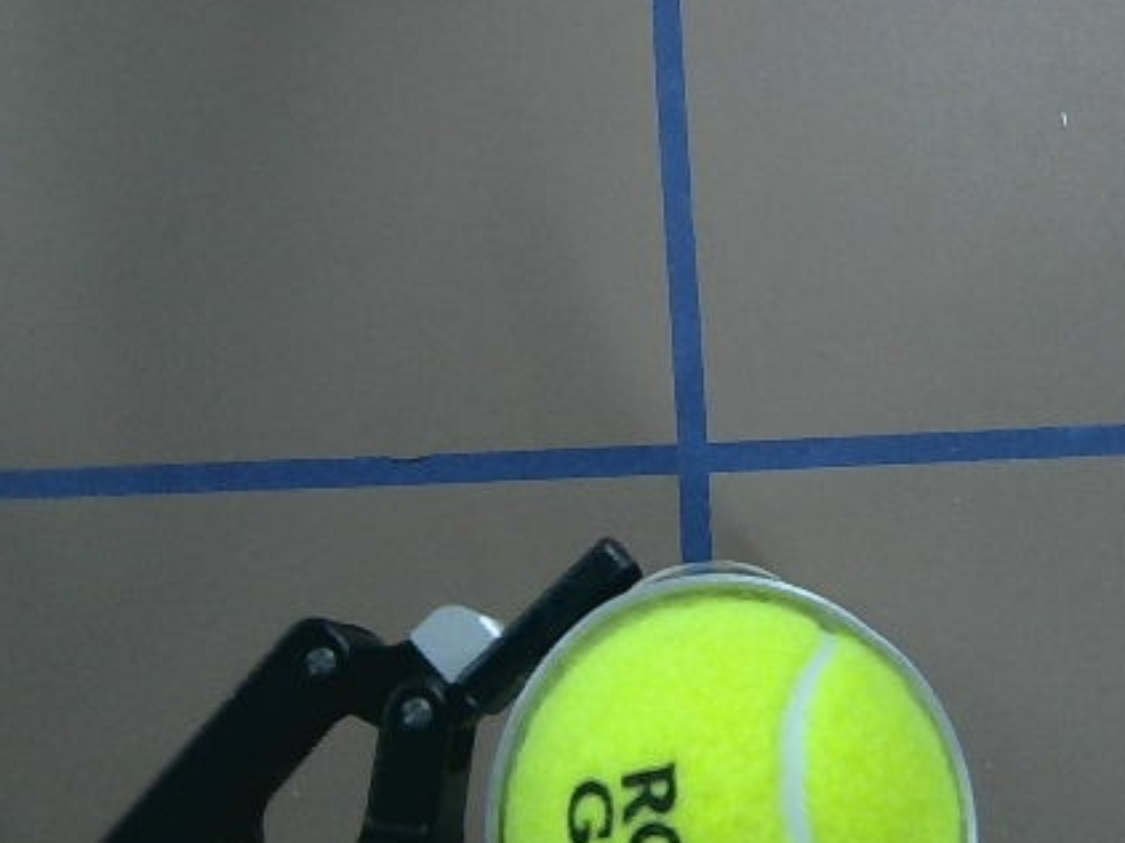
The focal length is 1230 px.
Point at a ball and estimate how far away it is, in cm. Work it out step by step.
Location: (731, 798)
Opposite edges: (497, 778), (966, 778)
Span in the image = 966 - 497 = 469 px
True span ≈ 6.9 cm
Depth = focal length · true span / span in the image = 1230 · 6.9 / 469 = 18.1 cm
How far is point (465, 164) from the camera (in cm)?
42.7
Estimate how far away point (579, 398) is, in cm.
41.1
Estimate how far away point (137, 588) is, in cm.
40.9
